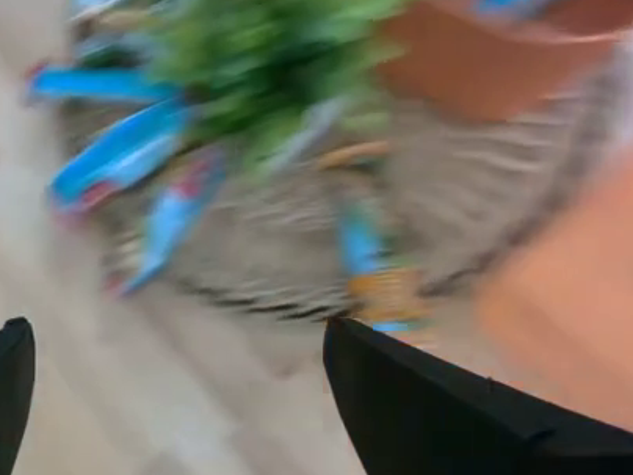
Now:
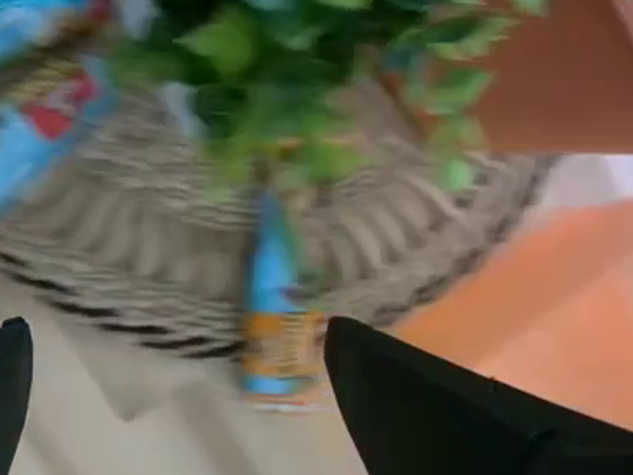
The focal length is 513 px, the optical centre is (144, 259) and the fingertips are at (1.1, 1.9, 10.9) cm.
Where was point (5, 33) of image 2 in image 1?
[155, 152]
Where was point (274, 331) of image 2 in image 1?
[371, 286]
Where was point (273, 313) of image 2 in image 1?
[366, 273]
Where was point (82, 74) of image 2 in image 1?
[201, 158]
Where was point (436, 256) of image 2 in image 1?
[515, 204]
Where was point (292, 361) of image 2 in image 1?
[391, 308]
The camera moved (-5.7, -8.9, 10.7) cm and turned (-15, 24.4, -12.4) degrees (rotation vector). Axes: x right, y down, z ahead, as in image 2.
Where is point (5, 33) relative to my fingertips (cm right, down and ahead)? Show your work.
In image 1: (155, 152)
Lens distortion: small
Corrected for the turn = (155, 152) rotated by (15, -24.4, 12.4) degrees = (-41, -37)
Disparity in y = -37 - 33 = -70 px
Pixels from centre = -37 - 259 = -296 px
Depth = (focal length * move down - pixels from centre * move ahead) / disparity = (513 * (-8.9) - (-296) * 10.7) / (-70) = (-4565.7 - (-3167.2)) / (-70) = -1398.5 / (-70) = 20.0 cm
Right of the camera = (x - centre x) * depth / focal length = (5 - 144) * 20.0 / 513 = -5.4 cm
Down from the camera = (y - centre y) * depth / focal length = (33 - 259) * 20.0 / 513 = -8.8 cm
Offset = (right, down, depth) - fingertips = (-5.4, -8.8, 20.0) - (1.1, 1.9, 10.9) = (-6.5, -10.7, 9.1) cm
If I closed now, would that point be between the fingertips? no
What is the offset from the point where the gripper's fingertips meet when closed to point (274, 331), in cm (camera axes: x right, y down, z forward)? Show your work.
In image 1: (371, 286)
Lens distortion: small
Corrected for the turn = (371, 286) rotated by (15, -24.4, 12.4) degrees = (145, 175)
Disparity in y = 175 - 331 = -156 px
Pixels from centre = 175 - 259 = -84 px
Depth = (focal length * move down - pixels from centre * move ahead) / disparity = (513 * (-8.9) - (-84) * 10.7) / (-156) = (-4565.7 - (-898.8)) / (-156) = -3666.9 / (-156) = 23.5 cm
Right of the camera = (x - centre x) * depth / focal length = (274 - 144) * 23.5 / 513 = 6.0 cm
Down from the camera = (y - centre y) * depth / focal length = (331 - 259) * 23.5 / 513 = 3.3 cm
Offset = (right, down, depth) - fingertips = (6.0, 3.3, 23.5) - (1.1, 1.9, 10.9) = (4.9, 1.4, 12.6) cm
If I closed now, would that point be between the fingertips? no
